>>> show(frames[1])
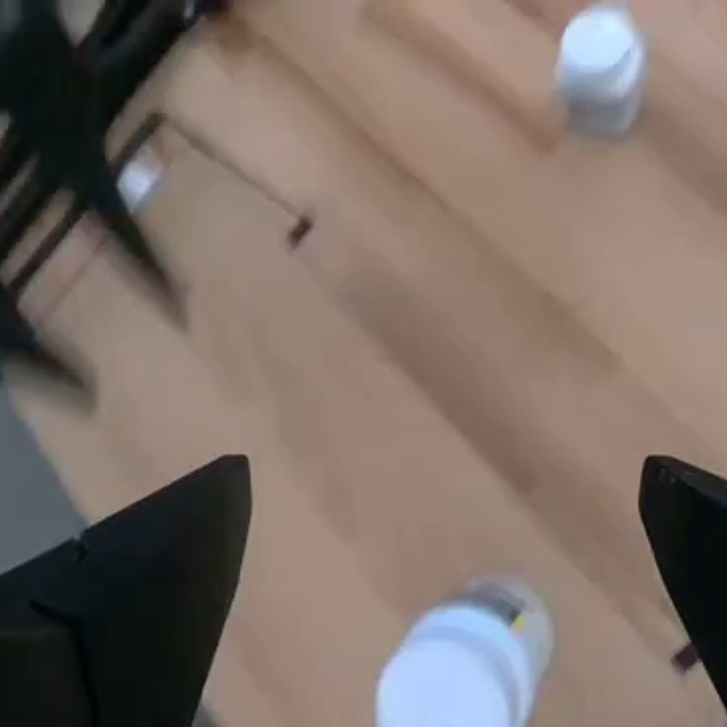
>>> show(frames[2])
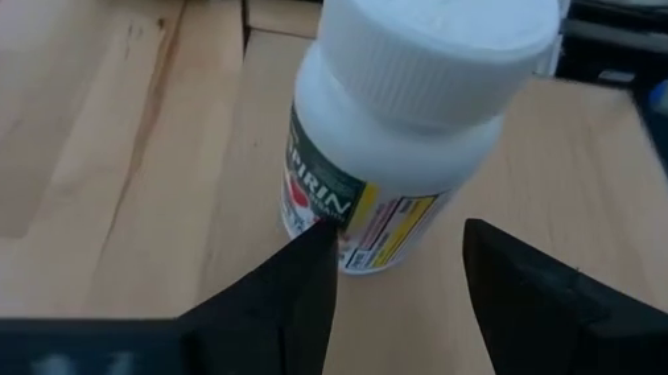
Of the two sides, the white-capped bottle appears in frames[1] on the right.
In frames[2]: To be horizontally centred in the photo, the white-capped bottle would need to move left.
